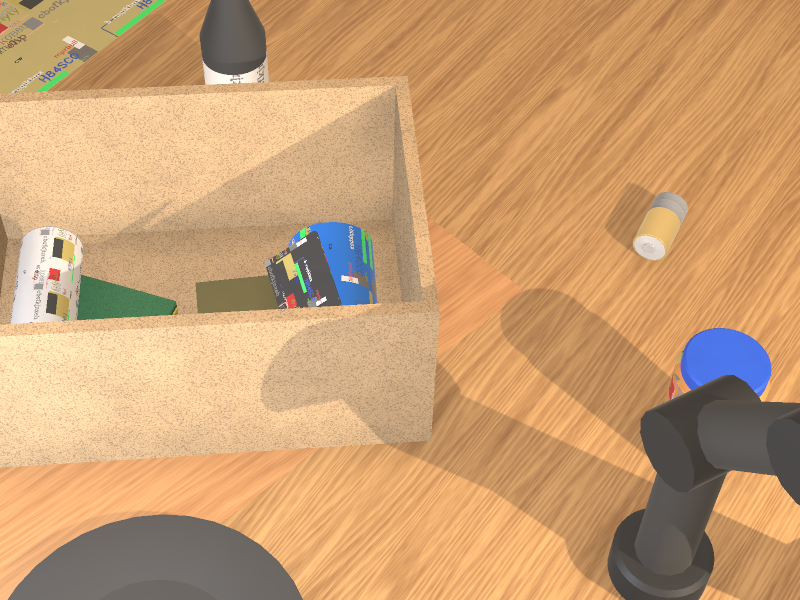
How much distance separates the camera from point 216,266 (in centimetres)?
121.5

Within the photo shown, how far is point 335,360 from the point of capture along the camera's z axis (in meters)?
1.006

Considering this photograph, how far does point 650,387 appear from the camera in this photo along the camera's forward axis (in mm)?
1143

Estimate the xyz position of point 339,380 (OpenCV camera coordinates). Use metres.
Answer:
(-0.047, 0.062, 1.026)

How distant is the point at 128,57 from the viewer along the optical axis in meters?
1.402

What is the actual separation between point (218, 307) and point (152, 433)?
0.428 ft

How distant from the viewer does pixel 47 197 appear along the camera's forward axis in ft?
3.919

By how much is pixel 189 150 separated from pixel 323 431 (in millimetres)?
281

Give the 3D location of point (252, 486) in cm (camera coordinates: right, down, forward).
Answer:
(-11.9, 15.0, 107.2)

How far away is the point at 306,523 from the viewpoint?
1051 mm

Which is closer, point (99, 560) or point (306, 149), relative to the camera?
point (99, 560)

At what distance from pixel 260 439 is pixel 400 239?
0.220 m

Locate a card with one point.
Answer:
[303,276]

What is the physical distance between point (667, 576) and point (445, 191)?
457 mm

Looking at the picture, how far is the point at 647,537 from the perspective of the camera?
970 mm

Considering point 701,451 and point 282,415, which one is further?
point 282,415

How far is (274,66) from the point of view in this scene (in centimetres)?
139.7

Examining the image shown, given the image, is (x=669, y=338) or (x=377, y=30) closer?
(x=669, y=338)
